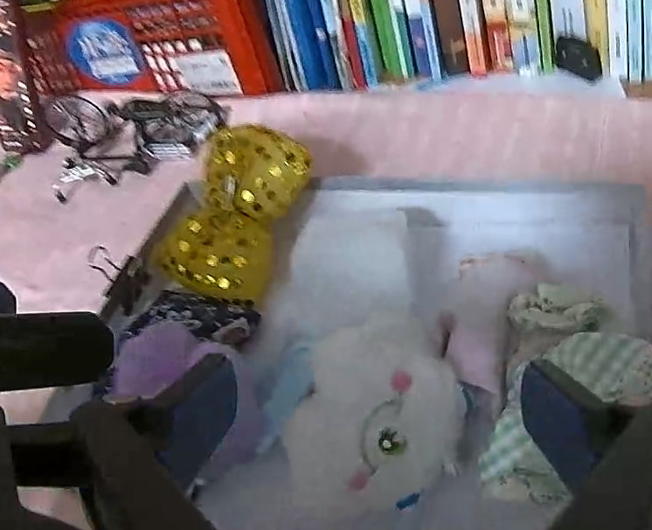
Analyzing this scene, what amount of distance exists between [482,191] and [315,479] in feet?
0.64

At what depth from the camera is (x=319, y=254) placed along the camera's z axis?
39.4 centimetres

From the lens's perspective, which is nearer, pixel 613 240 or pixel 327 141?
pixel 613 240

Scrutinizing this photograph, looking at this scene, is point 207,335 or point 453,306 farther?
point 207,335

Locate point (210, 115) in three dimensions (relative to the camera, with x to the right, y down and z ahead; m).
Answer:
(-0.100, -0.127, 0.543)

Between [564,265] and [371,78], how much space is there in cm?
27.3

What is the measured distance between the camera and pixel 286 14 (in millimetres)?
519

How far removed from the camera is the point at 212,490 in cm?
30.9

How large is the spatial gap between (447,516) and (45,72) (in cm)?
63.1

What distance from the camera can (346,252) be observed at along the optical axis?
38.9cm

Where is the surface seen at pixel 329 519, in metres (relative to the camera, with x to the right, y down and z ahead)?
(0.000, 0.110, 0.267)

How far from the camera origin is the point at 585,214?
35.5 cm

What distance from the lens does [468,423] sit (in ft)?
0.85

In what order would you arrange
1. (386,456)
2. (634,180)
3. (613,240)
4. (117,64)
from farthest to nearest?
(117,64) → (634,180) → (613,240) → (386,456)

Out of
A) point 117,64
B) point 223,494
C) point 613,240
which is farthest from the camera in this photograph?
point 117,64

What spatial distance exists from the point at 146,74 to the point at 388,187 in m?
0.33

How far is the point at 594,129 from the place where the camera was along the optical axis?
1.410ft

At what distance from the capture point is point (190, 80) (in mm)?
581

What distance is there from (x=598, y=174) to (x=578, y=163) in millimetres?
18

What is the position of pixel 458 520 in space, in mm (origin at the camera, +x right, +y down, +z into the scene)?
(55, 111, 262)

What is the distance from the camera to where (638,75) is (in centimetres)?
46.2

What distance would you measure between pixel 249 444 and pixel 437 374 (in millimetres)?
94

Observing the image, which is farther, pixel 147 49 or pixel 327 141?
pixel 147 49
